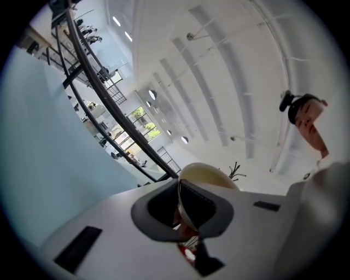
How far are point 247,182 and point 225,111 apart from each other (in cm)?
305.1

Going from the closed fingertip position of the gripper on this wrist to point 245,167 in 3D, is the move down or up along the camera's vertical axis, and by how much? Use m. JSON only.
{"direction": "down", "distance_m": 1.226}

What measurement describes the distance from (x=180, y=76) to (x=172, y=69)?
64.1 cm

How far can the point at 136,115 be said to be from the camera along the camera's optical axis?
716.8cm

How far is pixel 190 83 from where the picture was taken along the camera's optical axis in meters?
3.208

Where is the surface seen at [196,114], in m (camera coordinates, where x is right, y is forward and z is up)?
(1.153, 4.359, 1.375)

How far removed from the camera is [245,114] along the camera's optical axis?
83.72 inches

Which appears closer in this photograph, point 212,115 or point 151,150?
point 151,150

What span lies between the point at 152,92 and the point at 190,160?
451.0 centimetres

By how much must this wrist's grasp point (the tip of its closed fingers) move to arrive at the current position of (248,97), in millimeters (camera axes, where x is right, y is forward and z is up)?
(2060, 1637, 1253)

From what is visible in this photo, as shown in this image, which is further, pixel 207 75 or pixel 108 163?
pixel 207 75

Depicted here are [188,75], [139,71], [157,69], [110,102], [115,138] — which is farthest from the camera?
[115,138]

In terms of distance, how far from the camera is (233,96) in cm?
212.0

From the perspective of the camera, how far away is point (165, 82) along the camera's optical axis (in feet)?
14.438

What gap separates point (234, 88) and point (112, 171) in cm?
305.0

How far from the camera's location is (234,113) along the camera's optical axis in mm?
2521

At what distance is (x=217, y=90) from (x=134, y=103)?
272.66 inches

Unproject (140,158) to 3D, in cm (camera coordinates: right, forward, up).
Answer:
(-336.4, 736.2, -185.2)

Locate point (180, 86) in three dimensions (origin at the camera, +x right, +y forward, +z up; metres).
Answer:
(0.233, 3.813, 2.724)

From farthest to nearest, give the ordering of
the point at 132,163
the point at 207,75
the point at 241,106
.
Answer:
the point at 207,75
the point at 241,106
the point at 132,163

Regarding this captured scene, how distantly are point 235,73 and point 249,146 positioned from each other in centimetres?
273.4

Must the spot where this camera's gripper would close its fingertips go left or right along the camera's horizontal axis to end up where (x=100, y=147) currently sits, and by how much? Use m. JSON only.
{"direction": "left", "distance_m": 0.579}

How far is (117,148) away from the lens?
654mm

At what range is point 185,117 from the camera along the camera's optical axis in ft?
17.704

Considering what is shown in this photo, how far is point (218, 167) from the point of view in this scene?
12.587ft

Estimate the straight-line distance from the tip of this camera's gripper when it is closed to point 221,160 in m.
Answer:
4.699

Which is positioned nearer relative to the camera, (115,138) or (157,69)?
(157,69)
